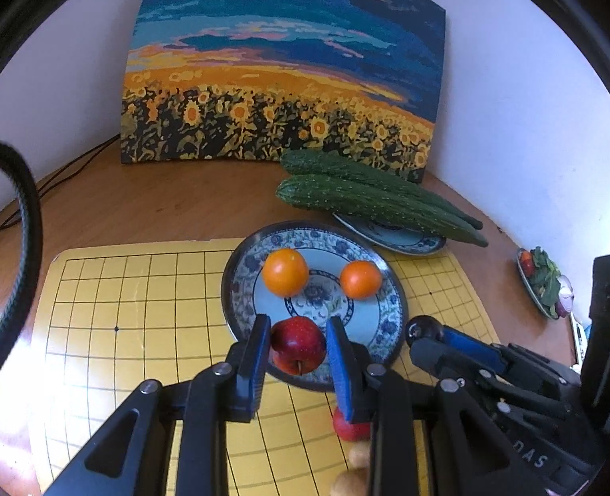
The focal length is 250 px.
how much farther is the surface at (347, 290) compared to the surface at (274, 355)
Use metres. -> 0.065 meters
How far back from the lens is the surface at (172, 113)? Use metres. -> 0.246 meters
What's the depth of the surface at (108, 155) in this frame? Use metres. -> 0.262 meters
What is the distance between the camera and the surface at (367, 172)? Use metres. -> 0.254 meters
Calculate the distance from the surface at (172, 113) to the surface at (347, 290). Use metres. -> 0.295 meters
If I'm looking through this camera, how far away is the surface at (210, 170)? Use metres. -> 0.284 meters
